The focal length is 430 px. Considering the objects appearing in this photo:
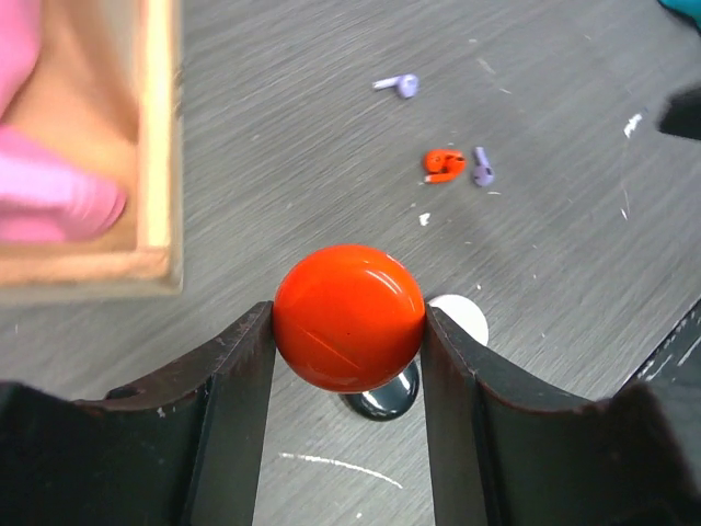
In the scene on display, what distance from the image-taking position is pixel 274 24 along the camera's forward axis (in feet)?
1.034

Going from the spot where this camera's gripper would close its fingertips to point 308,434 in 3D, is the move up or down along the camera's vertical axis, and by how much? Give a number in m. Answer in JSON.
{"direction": "down", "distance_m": 0.085}

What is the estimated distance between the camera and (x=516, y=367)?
9.2 cm

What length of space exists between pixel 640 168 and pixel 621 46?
12.6 centimetres

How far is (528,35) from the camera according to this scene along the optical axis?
14.86 inches

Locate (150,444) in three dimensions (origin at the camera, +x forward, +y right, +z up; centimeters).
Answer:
(5.6, -2.6, -2.3)

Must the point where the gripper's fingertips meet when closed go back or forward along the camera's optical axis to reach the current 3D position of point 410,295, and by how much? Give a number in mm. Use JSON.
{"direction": "back", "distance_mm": 19}

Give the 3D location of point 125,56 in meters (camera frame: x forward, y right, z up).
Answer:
(0.200, -0.106, 0.098)

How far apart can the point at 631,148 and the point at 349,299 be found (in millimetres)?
373

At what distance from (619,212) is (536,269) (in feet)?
0.341

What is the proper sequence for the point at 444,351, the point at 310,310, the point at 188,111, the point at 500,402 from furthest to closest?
the point at 188,111, the point at 310,310, the point at 444,351, the point at 500,402

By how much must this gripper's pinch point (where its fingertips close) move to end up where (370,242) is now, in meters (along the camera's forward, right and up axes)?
(0.147, 0.016, 0.032)

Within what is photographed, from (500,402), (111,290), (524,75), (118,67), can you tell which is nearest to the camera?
(500,402)

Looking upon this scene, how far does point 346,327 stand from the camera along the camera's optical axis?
12.8cm

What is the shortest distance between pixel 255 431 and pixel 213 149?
216 millimetres

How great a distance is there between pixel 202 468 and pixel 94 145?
24.9 cm

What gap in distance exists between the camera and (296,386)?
0.263m

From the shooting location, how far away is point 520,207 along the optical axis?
0.335 m

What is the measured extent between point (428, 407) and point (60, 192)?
20.5cm

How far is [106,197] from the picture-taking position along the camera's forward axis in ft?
0.762

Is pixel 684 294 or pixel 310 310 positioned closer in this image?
pixel 310 310

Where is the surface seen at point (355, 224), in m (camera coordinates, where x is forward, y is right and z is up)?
(0.296, 0.003, 0.028)

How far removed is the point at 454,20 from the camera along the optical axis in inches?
14.16

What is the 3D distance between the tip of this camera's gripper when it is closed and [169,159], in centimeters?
13.7

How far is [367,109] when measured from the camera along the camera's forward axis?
0.319 meters

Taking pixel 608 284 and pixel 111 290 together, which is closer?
pixel 111 290

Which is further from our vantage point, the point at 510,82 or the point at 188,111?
the point at 510,82
